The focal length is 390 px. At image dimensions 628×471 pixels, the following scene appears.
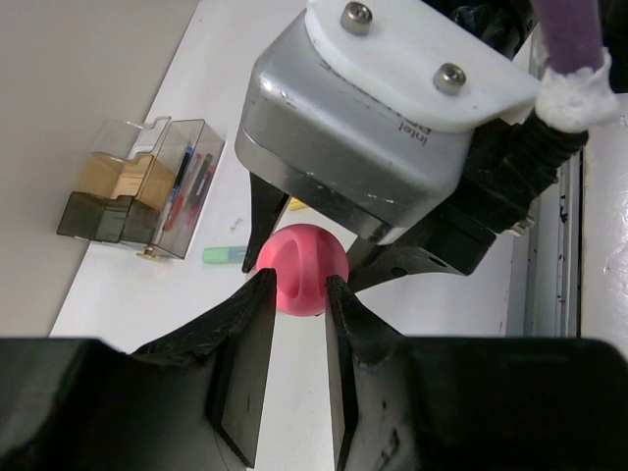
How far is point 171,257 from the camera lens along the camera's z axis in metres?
0.62

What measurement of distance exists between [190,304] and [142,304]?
94 mm

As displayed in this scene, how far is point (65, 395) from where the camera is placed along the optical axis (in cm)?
3.3

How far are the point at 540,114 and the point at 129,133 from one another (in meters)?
0.83

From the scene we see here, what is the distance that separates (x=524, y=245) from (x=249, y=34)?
0.65 meters

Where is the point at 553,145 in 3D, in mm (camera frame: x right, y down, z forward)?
(42, -16, 66)

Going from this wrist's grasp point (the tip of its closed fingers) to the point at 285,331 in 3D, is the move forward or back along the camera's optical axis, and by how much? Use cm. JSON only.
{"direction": "forward", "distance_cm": 35.0}

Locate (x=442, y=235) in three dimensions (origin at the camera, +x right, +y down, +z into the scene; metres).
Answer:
(0.044, -0.001, 0.132)

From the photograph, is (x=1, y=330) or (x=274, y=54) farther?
(x=1, y=330)

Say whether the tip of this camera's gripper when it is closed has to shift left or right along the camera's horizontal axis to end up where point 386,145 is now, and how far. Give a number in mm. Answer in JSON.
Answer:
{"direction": "right", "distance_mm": 18}

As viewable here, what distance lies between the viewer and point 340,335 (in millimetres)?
88

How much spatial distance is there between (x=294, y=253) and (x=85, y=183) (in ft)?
2.21

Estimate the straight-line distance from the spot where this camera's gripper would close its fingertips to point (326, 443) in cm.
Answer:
35.3

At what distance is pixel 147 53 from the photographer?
78.4 cm

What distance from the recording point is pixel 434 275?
45.7 cm

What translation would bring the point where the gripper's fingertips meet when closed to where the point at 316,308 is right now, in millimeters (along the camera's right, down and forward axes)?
(7, 14, 18)

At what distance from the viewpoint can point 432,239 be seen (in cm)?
13.3

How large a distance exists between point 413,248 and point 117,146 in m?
0.76

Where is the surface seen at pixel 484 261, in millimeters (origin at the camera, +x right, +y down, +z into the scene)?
(196, 26, 443)

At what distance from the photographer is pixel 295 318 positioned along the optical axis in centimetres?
50.0

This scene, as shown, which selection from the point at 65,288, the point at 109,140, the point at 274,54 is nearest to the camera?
the point at 274,54

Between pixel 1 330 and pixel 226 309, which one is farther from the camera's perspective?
pixel 1 330

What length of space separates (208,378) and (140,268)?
0.64 meters

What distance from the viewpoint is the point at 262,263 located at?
6.71 inches

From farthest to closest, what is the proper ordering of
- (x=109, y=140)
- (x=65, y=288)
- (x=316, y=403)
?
(x=109, y=140) → (x=65, y=288) → (x=316, y=403)

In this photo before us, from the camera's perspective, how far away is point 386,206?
0.07m

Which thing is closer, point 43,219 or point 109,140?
point 43,219
